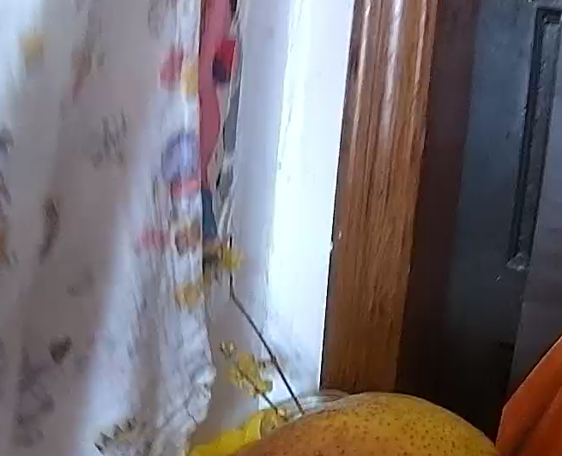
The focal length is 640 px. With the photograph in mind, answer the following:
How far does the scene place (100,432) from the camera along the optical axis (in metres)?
0.388

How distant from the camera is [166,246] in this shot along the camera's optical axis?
43.7 centimetres

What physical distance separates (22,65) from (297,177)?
377 millimetres

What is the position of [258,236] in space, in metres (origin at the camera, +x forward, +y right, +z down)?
(0.612, -0.021, 0.008)

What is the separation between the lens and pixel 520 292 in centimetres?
75.4

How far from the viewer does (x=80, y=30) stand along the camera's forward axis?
318 millimetres

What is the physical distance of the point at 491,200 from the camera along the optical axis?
757 mm

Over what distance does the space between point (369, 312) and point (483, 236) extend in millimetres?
247

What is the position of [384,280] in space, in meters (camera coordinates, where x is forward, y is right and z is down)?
(0.589, 0.097, 0.049)

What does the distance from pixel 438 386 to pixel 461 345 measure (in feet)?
0.222

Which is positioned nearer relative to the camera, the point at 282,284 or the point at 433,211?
the point at 282,284

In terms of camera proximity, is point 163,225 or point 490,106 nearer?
point 163,225

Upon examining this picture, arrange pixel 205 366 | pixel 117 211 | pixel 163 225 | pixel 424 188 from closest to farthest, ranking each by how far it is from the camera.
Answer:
pixel 117 211 < pixel 163 225 < pixel 205 366 < pixel 424 188

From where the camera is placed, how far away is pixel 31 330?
0.348 metres

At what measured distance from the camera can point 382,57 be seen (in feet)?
1.846

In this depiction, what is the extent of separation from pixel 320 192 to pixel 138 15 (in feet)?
0.907

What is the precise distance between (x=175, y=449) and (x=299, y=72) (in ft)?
1.188

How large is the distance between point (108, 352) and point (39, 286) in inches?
2.75

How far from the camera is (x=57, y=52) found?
29.7cm

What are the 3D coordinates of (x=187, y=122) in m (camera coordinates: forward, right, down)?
(0.436, -0.065, -0.074)

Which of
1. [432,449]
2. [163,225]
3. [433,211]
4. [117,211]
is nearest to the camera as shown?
[432,449]

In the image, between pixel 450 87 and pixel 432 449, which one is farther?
pixel 450 87

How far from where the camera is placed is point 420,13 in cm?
54.8
